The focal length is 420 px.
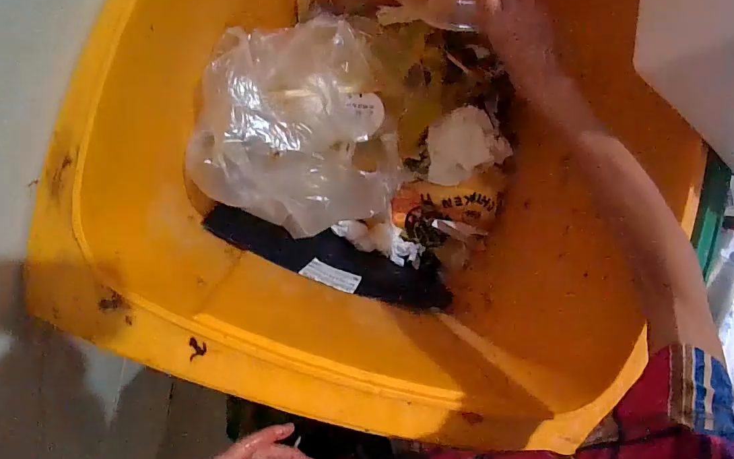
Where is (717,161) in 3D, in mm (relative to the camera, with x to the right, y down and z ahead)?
(389, -86, 336)

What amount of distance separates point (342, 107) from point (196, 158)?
0.635 ft

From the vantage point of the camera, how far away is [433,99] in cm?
70.4

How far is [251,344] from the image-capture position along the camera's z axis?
0.281 meters

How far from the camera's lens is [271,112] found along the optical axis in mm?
462

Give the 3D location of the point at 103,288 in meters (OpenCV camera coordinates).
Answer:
(-0.192, 0.040, 0.257)

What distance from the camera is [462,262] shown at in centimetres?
73.1

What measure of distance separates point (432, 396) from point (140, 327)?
0.231m

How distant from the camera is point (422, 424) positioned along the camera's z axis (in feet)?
0.995

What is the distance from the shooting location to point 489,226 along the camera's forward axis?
70.5 centimetres

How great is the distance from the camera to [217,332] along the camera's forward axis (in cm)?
27.7

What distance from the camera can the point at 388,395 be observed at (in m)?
0.293

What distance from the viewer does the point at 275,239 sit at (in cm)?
59.8

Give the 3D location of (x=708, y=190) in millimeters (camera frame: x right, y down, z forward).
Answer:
(372, -52, 339)
